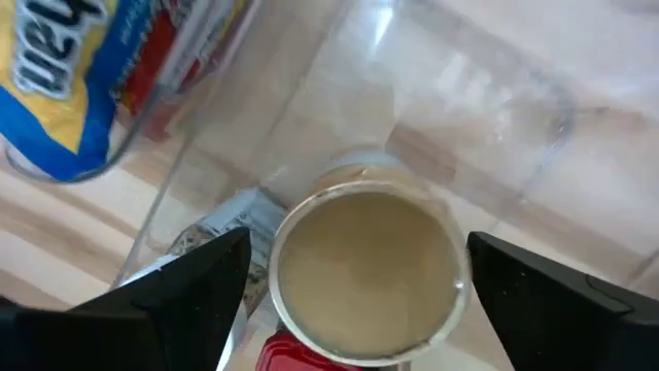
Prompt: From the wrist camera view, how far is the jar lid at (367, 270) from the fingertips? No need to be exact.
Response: ~1 centimetre

